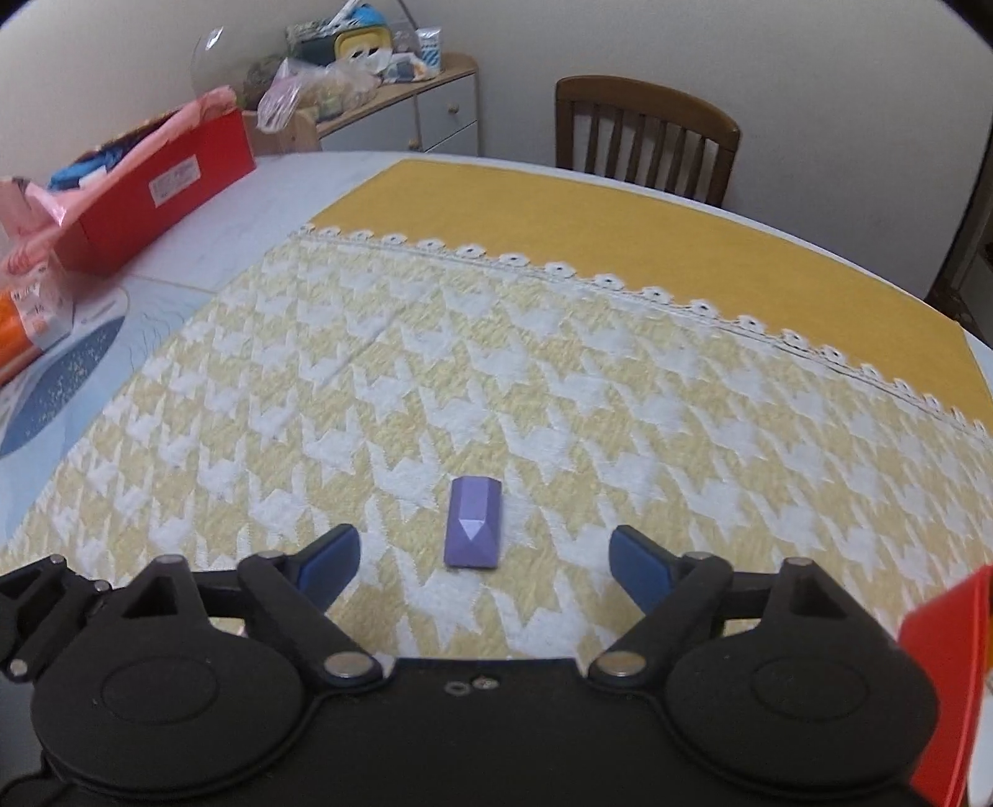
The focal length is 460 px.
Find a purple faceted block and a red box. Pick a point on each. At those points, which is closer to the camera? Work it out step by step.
Purple faceted block: pixel (474, 523), depth ≈ 18.3 cm
Red box: pixel (155, 185), depth ≈ 39.9 cm
Depths: 18.3 < 39.9
Answer: purple faceted block
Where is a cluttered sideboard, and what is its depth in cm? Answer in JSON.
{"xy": [385, 93], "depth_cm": 70.2}
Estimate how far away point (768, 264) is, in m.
0.326
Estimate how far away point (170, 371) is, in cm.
27.3
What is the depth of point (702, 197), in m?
0.822
